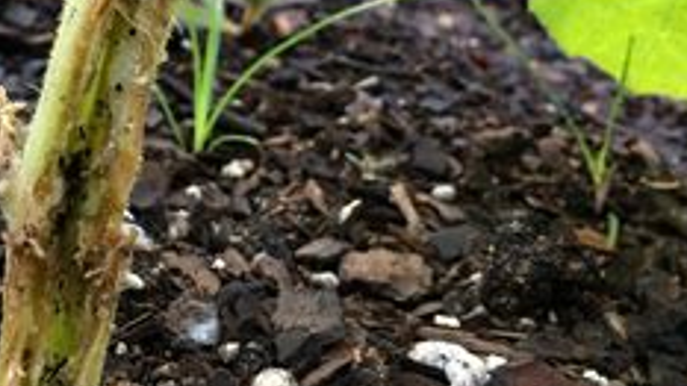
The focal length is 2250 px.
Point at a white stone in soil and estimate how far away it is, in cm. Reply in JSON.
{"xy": [455, 366], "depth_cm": 35.8}
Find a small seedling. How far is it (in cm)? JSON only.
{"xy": [213, 45], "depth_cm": 42.0}
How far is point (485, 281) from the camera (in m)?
0.381
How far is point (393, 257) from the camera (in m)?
0.387
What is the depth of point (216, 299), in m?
0.368
